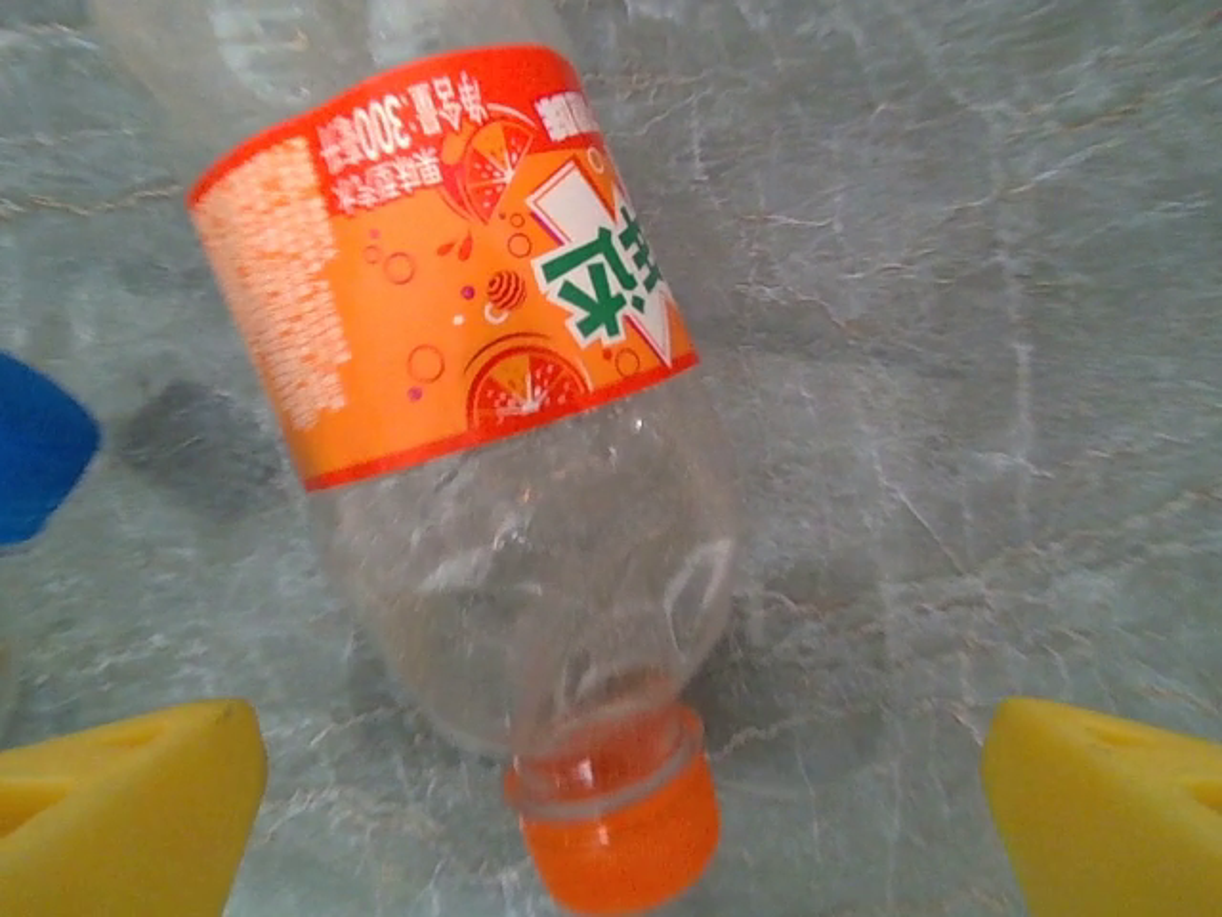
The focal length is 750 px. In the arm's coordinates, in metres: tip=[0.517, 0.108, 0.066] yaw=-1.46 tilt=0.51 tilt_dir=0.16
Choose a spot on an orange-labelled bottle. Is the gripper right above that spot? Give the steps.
Orange-labelled bottle: pixel (449, 268)
Spot straight below the gripper: (623, 716)
Error right in the picture ≈ -0.019 m
Error up in the picture ≈ 0.055 m
Picture right, in the arm's axes = (cos(yaw), sin(yaw)) = (cos(-1.46), sin(-1.46)) = (0.111, -0.994)
Picture up, in the arm's axes = (-sin(yaw), cos(yaw)) = (0.994, 0.111)
Move = error right × picture right + error up × picture up = -0.019 × (0.111, -0.994) + 0.055 × (0.994, 0.111) = (0.053, 0.025) m
Goal = tip + move = (0.517, 0.108) + (0.053, 0.025) = (0.570, 0.133) m
Distance to move = √(0.053² + 0.025²) = 0.059 m
Lined up (within 0.02 m)? 0.059 ≥ 0.02, so no
